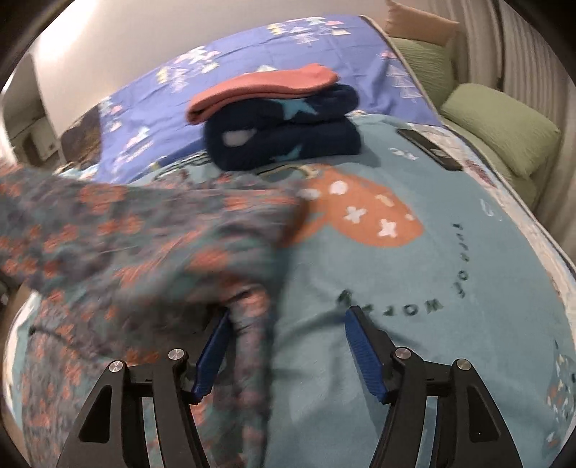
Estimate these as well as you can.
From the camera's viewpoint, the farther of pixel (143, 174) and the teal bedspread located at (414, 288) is pixel (143, 174).
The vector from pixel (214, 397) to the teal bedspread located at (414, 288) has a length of 5 inches.
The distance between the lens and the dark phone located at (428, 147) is 13 inches.
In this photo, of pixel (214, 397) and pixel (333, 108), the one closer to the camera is pixel (214, 397).
